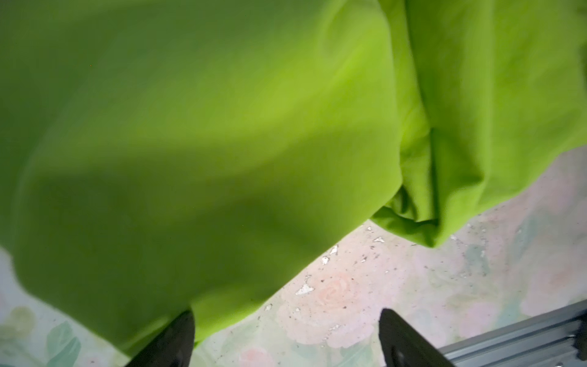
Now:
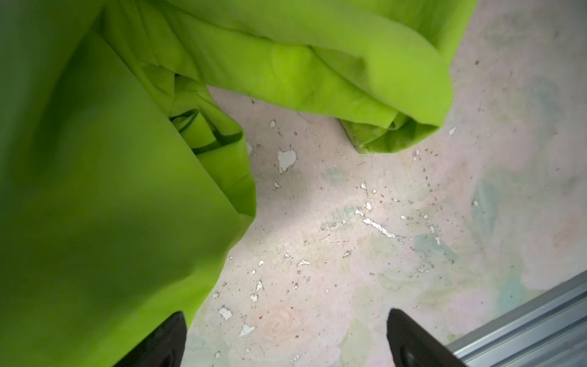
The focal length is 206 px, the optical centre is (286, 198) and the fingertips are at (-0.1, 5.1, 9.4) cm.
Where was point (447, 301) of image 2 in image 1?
[466, 307]
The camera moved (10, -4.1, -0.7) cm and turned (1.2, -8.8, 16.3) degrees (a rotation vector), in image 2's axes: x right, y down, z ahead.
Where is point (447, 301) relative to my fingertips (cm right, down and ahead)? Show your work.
In image 1: (466, 307)
Lens distortion: small
Without the rotation = (466, 307) rotated by (-1.2, 8.8, -16.3) degrees = (564, 262)
Shift in x = 564 − 447 = 117 px
Pixels from centre = 564 − 286 = 278 px
Depth = (focal length × move right − pixels from centre × move ahead) / shift = (206 × 10 − 278 × (-0.7)) / 117 = (2060 − (-194.6)) / 117 = 2254.6 / 117 = 19.3 cm
Right of the camera ≈ 15.1 cm
Down from the camera ≈ 9.0 cm
Offset = (right, down, depth) − fingertips = (15.1, 9.0, 19.3) − (-0.1, 5.1, 9.4) = (15.2, 3.9, 9.9) cm
Between the fingers? no
